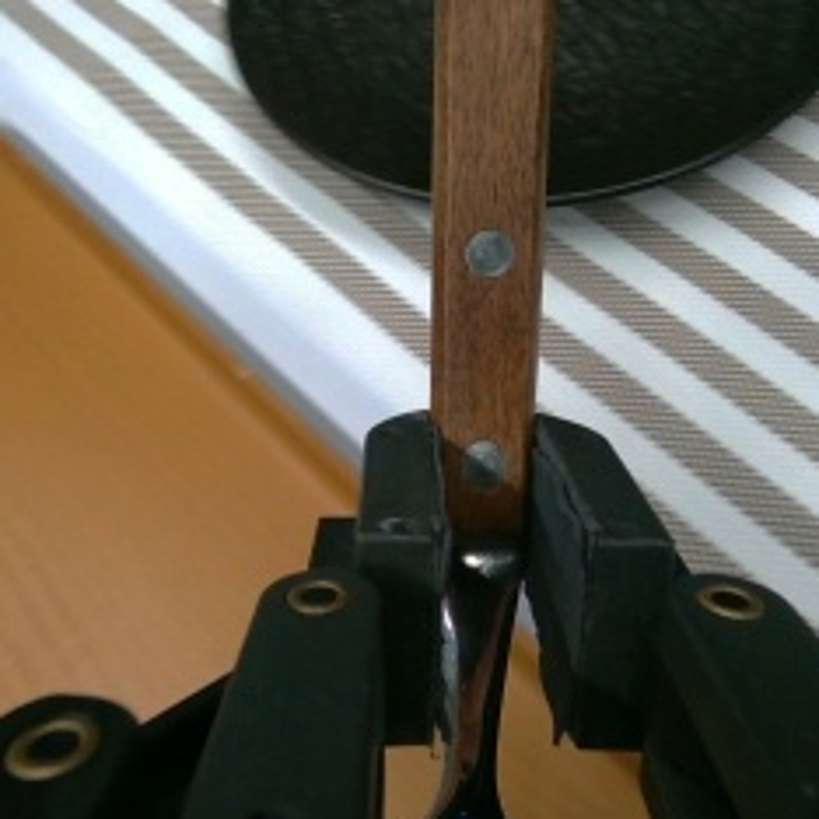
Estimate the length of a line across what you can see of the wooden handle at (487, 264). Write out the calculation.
Physical size: about 1.1 cm
Edges: (435, 262), (540, 267)
Size in the image = sqrt((540 - 435)^2 + (267 - 262)^2) = 105 px
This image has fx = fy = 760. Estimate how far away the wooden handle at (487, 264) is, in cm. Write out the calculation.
Depth = focal length * physical size / size in the image = 760 * 1.1 / 105 = 8.0 cm
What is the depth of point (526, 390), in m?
0.086
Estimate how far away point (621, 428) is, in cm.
20.6
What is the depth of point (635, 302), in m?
0.219
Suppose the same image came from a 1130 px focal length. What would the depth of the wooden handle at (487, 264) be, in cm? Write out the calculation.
Depth = focal length * physical size / size in the image = 1130 * 1.1 / 105 = 11.8 cm
